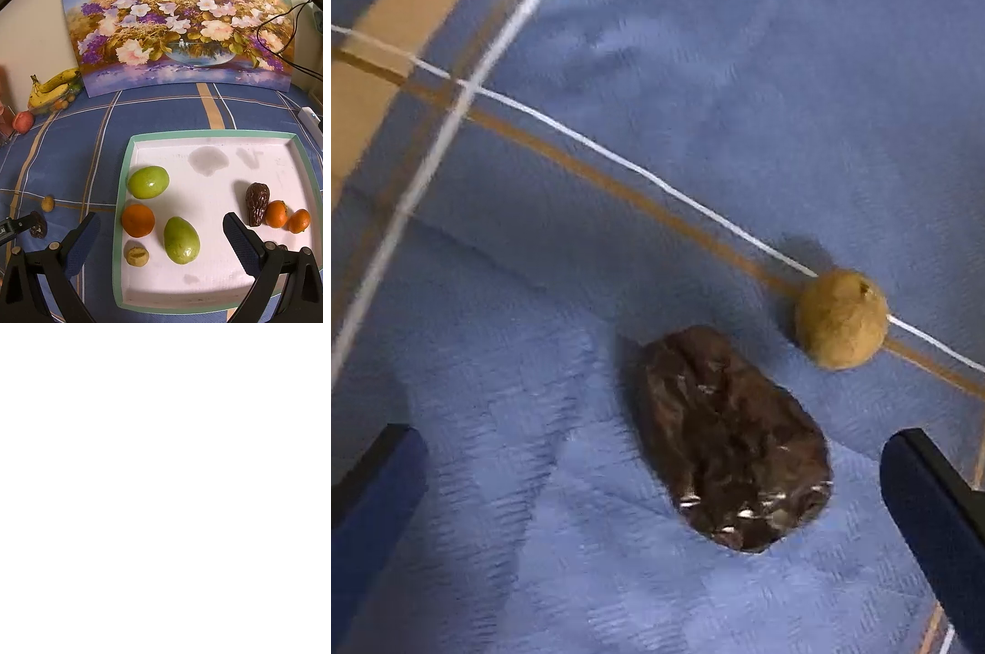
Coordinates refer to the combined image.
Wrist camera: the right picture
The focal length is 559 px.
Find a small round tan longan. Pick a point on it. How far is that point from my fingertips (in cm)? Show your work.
Where the fingertips would meet: pixel (648, 410), depth ≈ 13.1 cm
Small round tan longan: pixel (840, 320), depth ≈ 13.3 cm
Forward = object depth - fingertip depth = 13.3 - 13.1 = 0.2 cm
Right of the fingertips ≈ 4.8 cm
Down from the fingertips ≈ -2.1 cm
Straight-line distance = √(forward² + right² + down²) = √(0.2² + 4.8² + (-2.1)²) = 5.2 cm
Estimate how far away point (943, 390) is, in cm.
15.5
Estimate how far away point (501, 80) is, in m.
0.149
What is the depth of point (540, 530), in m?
0.121
